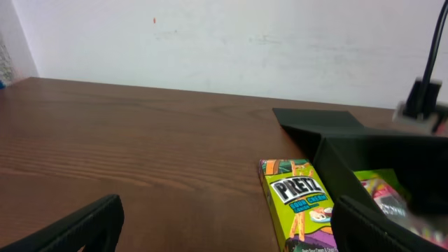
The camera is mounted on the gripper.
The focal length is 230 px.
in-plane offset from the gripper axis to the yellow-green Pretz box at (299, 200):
9.0 cm right; 13.0 cm down
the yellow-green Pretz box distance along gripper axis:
13.8 cm
